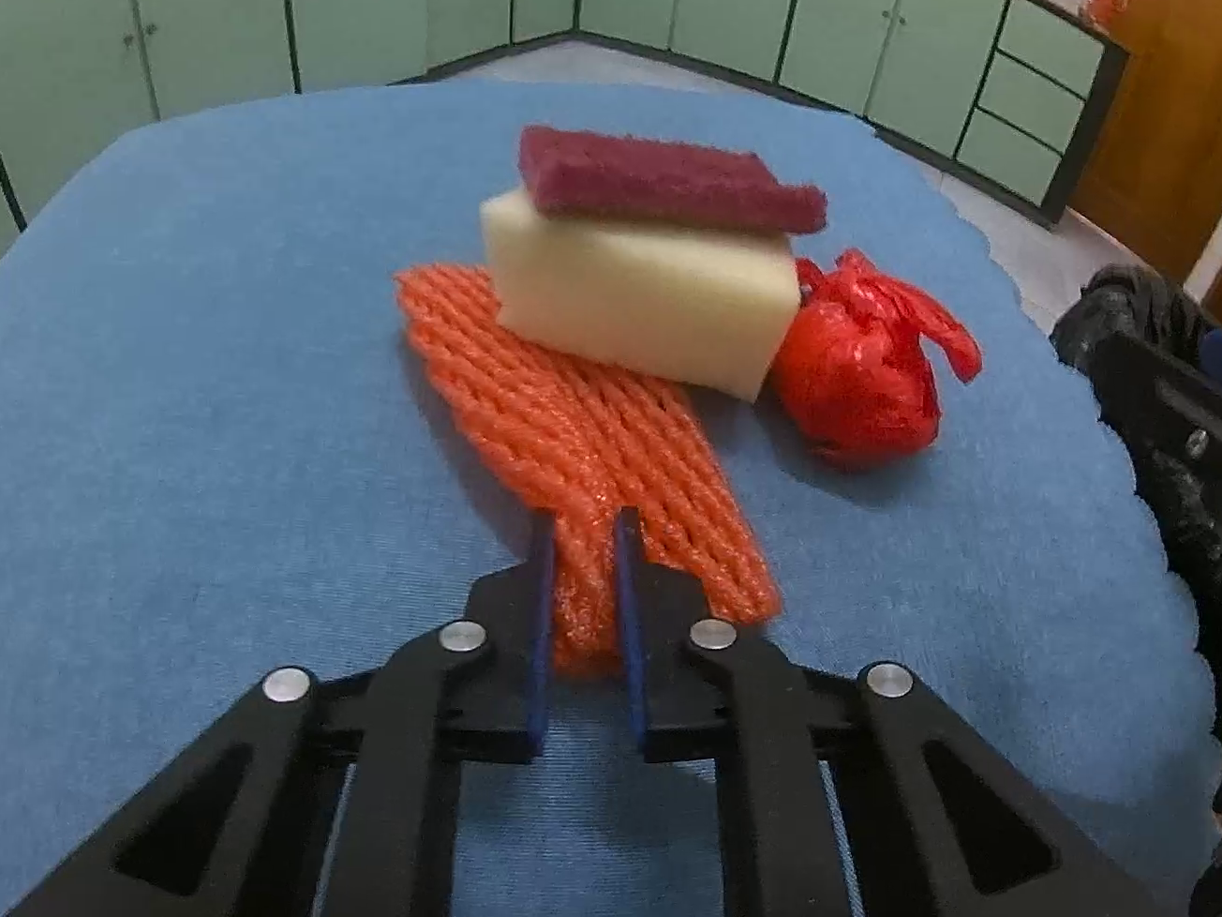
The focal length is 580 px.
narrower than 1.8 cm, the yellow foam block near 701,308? No
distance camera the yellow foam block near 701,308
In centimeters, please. Roughly 14.3 cm from the viewpoint.
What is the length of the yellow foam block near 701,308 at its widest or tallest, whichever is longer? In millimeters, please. Estimated 80 mm.
